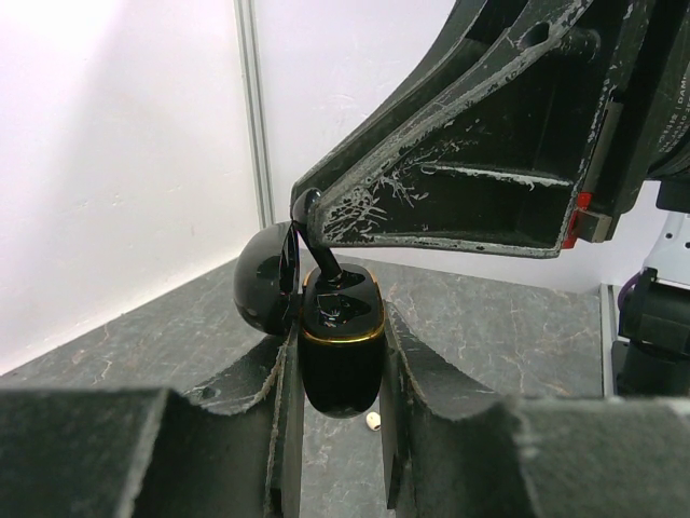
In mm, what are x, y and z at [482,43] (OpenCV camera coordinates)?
(43, -71, 138)

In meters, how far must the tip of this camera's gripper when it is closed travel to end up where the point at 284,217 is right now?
0.890

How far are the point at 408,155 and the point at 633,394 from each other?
484 mm

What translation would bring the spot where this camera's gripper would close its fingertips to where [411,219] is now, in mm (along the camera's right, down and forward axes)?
(20, -31, -22)

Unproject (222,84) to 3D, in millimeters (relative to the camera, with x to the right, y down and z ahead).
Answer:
(-264, -361, 861)

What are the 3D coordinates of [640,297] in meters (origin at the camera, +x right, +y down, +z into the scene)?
(0.287, 0.036, 0.415)

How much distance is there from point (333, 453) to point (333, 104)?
26.55 inches

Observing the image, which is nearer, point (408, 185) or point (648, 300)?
point (408, 185)

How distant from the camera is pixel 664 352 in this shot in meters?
0.428

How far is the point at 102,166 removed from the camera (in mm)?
673

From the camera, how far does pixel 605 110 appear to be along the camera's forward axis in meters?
0.124

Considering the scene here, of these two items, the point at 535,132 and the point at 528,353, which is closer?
the point at 535,132

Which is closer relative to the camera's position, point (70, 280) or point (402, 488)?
point (402, 488)

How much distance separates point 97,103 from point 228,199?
32.3 centimetres

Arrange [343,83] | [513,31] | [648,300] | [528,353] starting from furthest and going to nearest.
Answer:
1. [343,83]
2. [528,353]
3. [648,300]
4. [513,31]

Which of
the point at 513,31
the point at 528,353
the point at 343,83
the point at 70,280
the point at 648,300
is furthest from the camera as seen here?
the point at 343,83

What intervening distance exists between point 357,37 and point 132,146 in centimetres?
45.0

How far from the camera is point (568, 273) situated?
0.761 m

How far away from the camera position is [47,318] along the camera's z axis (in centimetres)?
63.1

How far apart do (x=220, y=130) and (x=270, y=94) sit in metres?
0.139

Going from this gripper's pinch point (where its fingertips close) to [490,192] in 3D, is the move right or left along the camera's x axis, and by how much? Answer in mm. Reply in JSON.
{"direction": "right", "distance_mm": 45}

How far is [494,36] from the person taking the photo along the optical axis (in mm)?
138

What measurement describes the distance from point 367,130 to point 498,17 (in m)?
0.057

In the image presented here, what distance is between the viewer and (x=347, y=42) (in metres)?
0.798

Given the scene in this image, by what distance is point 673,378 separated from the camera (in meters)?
0.430

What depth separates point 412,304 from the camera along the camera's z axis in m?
0.703

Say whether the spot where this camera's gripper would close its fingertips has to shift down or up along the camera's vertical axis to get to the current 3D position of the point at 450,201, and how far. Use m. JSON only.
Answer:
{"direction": "up", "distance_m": 0.037}
